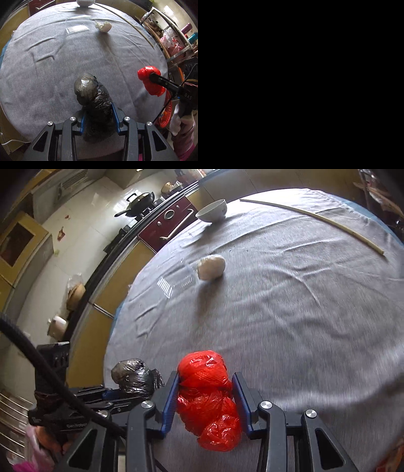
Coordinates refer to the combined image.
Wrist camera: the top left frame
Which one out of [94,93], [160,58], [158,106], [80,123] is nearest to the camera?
[80,123]

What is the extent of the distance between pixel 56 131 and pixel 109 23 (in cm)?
29.4

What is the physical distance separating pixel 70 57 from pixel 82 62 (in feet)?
0.110

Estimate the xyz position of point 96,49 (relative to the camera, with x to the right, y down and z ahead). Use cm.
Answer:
(-0.6, -9.7, 19.0)

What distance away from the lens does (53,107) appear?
0.127 m

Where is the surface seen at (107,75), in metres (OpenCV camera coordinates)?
(0.020, -0.024, 0.177)

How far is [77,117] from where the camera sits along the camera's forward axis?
0.083 metres

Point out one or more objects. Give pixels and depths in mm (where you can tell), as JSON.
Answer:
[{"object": "crumpled black plastic bag", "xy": [94, 96], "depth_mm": 94}, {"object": "round grey-clothed table", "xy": [49, 69], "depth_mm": 143}, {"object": "red mesh basket", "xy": [165, 111]}, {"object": "clear plastic lid", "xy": [77, 25]}, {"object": "white bowl", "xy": [85, 2]}, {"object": "white crumpled wad", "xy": [103, 25], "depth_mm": 186}]

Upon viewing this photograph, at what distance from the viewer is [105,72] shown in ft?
0.583

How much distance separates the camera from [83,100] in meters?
0.090

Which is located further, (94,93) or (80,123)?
(94,93)

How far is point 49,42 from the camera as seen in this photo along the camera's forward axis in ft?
0.516

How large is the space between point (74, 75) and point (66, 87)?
31 millimetres

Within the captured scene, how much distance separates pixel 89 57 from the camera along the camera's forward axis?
177 millimetres

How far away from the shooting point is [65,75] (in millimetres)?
150

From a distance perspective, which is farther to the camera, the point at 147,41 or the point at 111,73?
the point at 147,41

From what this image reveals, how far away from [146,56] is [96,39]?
20.8 centimetres

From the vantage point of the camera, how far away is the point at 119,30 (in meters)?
0.254
